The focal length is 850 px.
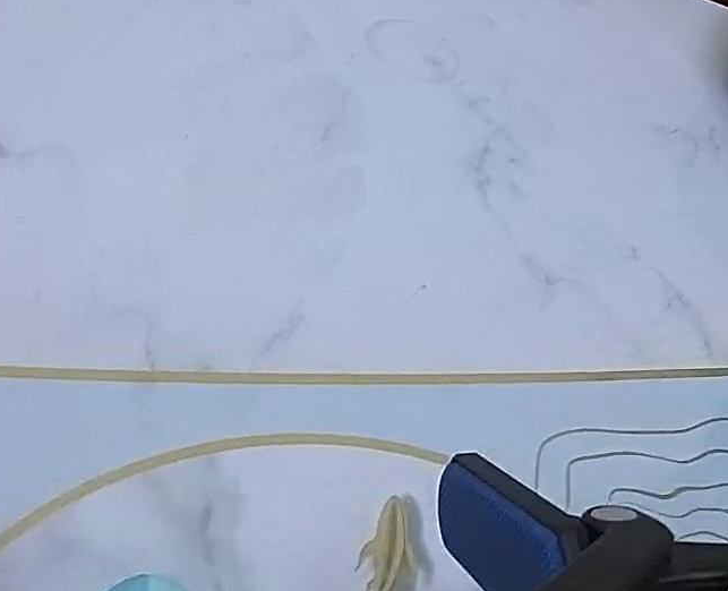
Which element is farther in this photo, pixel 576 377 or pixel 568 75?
pixel 568 75

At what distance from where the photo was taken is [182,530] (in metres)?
0.22

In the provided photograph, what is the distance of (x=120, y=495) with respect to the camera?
0.22 m

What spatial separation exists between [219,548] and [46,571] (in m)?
0.05

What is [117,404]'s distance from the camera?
0.771 ft

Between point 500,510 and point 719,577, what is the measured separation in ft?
0.13

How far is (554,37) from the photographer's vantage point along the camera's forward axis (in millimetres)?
423

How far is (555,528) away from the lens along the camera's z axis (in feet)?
0.37

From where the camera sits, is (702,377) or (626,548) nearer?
(626,548)

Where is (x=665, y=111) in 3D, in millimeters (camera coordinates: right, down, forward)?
(160, -92, 415)

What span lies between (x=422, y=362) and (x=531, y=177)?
0.11m

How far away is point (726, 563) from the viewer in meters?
0.10

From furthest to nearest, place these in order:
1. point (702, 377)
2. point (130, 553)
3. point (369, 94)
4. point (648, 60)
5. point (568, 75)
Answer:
point (648, 60)
point (568, 75)
point (369, 94)
point (702, 377)
point (130, 553)

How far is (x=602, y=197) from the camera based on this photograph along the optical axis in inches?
14.05

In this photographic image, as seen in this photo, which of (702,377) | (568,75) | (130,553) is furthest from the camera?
(568,75)

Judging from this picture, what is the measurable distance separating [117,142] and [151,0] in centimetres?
9.2

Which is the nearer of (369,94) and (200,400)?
(200,400)

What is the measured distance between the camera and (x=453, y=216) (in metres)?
0.32

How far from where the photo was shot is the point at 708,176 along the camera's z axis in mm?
394

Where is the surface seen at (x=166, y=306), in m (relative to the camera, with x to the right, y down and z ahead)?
(-0.061, 0.003, 0.260)

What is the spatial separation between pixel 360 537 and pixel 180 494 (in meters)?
0.05

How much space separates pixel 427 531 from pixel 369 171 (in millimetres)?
142

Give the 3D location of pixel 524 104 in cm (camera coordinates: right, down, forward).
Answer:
(7.6, -8.6, 37.9)
